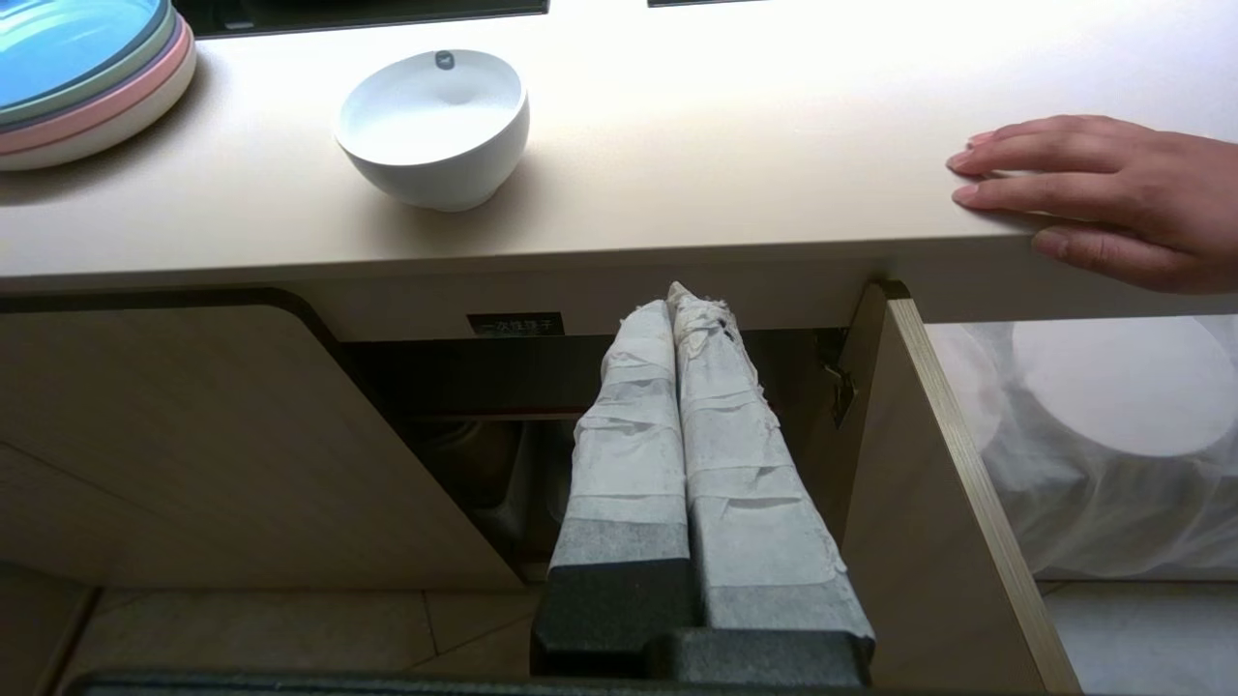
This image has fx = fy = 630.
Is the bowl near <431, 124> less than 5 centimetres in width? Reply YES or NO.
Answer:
NO.
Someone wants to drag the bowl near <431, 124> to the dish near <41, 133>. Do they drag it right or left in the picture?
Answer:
Left.
